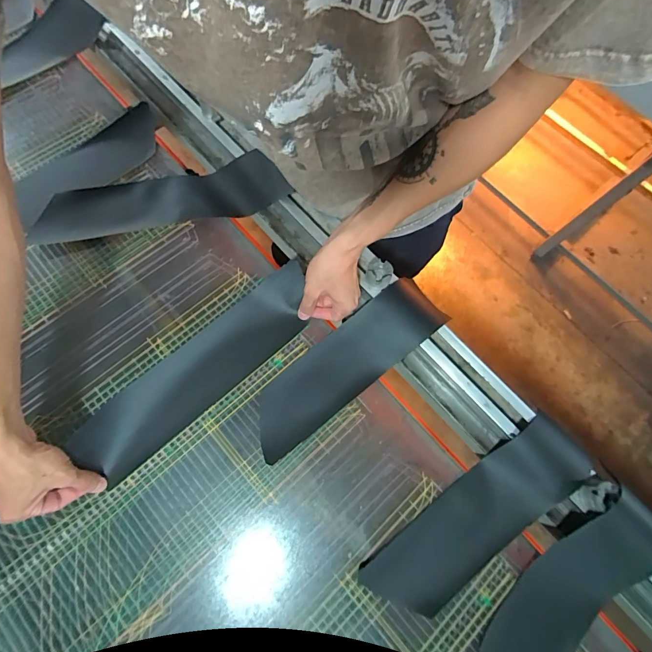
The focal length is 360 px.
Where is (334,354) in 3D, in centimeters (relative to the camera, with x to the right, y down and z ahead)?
(1.2, 4.1, 51.9)

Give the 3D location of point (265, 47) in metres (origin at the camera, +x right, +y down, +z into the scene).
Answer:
(-0.038, -0.177, 0.228)

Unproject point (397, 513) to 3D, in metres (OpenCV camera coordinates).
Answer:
(0.092, 0.241, 0.463)

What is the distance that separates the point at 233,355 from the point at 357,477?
0.24 m

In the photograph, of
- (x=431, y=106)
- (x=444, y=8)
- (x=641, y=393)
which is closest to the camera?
(x=444, y=8)

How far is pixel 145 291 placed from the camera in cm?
53.7

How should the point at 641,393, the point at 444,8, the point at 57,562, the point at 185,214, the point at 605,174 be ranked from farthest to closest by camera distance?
the point at 605,174, the point at 641,393, the point at 185,214, the point at 57,562, the point at 444,8

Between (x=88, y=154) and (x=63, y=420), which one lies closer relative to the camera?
(x=63, y=420)

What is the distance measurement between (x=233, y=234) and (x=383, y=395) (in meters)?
0.34

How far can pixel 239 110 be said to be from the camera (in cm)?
29.1

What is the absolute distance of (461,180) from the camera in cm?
38.1

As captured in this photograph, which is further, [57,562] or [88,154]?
[88,154]

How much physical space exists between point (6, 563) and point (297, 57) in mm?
616

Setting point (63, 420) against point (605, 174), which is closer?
point (63, 420)

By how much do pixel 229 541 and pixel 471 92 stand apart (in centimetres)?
54.3

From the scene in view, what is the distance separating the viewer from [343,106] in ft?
0.94

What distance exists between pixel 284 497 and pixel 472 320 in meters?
1.16

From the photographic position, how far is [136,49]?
2.109 feet

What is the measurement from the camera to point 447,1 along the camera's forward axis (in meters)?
0.20

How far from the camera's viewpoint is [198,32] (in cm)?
23.5

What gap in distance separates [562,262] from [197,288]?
1.58m

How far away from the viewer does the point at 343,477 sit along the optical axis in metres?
0.47

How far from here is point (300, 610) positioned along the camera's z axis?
1.391 ft
